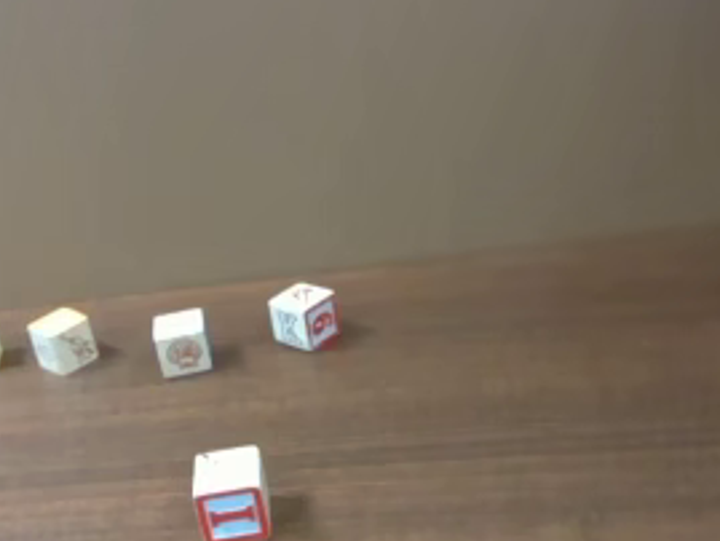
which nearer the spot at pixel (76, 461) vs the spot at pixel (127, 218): The spot at pixel (76, 461)
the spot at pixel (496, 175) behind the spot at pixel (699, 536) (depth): 9.8 inches
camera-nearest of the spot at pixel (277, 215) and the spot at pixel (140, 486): The spot at pixel (140, 486)
